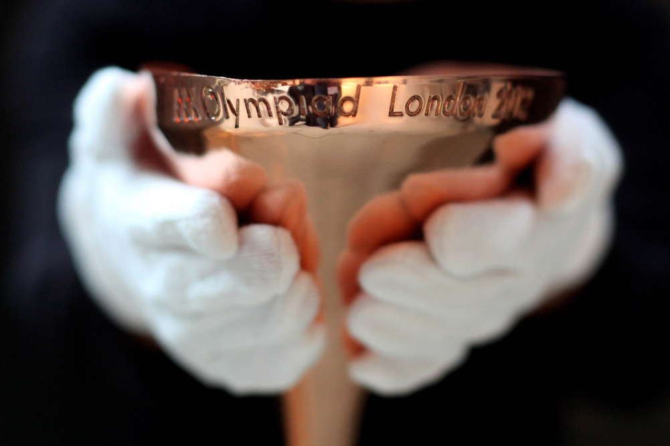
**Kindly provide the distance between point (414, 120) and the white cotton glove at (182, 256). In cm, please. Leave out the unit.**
10.5

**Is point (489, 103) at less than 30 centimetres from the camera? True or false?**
True.

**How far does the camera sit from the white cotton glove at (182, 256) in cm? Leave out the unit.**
25.9

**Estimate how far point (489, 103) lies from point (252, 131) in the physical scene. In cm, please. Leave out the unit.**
7.1

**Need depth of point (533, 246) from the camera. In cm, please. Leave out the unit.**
28.7

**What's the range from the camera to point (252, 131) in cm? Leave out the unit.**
20.8

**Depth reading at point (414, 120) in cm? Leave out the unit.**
20.4

